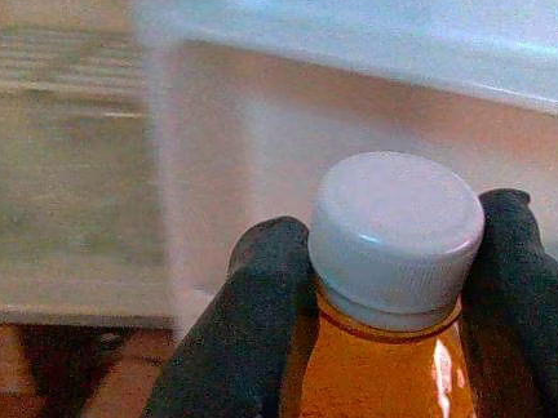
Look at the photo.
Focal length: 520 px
**Would the horizontal pixel coordinate of the centre be smaller than that of the orange juice bottle at column 381, row 404?**
Yes

**If the white cap at column 395, row 227 were slid straight up to the top edge of the photo, would it still be in the right half?**
Yes

